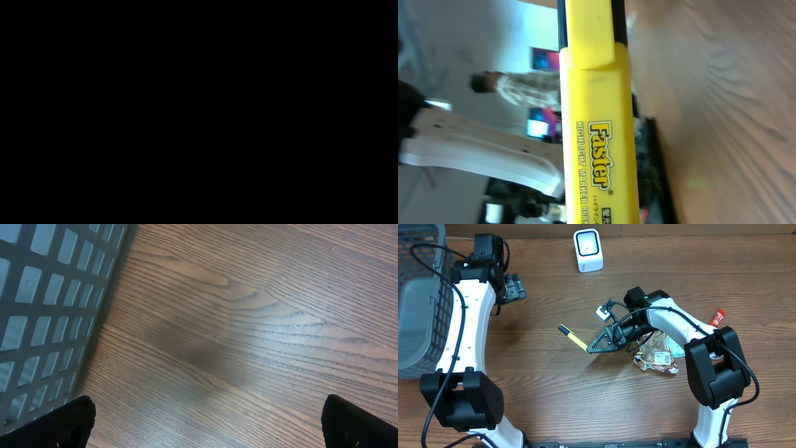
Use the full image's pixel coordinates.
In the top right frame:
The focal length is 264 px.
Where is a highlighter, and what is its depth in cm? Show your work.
Pixel: (595, 161)
Endpoints: (563, 144), (633, 140)
Size in pixels = √((633 - 563)² + (144 - 140)²) = 70 px
True size ≈ 2.3 cm
Depth = focal length · true size / size in pixels = 264 · 2.3 / 70 = 8.7 cm
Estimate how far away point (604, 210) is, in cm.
8.4
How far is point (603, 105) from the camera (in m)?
0.085
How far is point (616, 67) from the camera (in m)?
0.086
